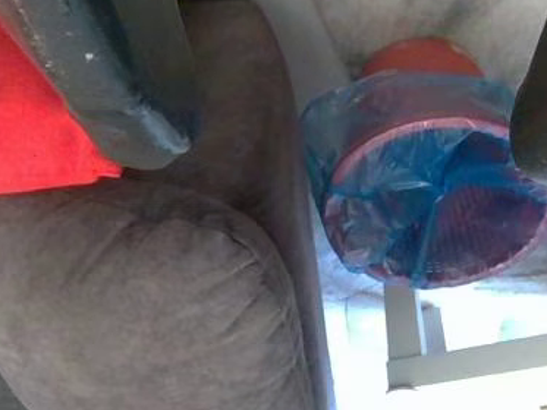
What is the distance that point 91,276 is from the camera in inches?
13.92

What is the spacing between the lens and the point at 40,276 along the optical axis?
14.38 inches

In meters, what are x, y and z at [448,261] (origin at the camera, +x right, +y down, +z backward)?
(0.230, 0.074, -0.755)

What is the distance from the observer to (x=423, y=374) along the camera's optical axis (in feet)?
2.585

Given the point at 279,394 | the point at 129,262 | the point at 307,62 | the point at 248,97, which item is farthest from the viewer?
the point at 307,62

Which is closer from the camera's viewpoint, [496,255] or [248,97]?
[248,97]

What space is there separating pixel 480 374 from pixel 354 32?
1.636 ft

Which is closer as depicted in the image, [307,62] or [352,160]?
[352,160]

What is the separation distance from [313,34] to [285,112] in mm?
343

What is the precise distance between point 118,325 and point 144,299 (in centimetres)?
2.6

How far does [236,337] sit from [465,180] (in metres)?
0.443

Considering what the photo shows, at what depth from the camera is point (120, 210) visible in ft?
1.194

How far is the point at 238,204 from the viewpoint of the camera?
1.339 ft

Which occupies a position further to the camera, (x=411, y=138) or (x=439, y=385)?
(x=439, y=385)

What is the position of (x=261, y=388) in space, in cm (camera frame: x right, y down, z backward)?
(-0.8, 12.8, -41.5)

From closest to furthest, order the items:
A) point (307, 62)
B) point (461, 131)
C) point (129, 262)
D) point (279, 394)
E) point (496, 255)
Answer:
point (129, 262)
point (279, 394)
point (461, 131)
point (496, 255)
point (307, 62)

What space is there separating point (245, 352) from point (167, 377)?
0.052 meters

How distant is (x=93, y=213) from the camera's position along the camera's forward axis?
36.5 cm

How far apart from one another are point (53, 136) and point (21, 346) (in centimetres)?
15.1

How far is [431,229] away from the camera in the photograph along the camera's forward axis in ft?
2.511

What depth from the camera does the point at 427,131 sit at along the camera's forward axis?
629mm

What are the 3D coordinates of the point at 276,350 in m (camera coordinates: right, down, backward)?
(0.003, 0.100, -0.406)

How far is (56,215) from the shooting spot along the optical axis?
369 mm
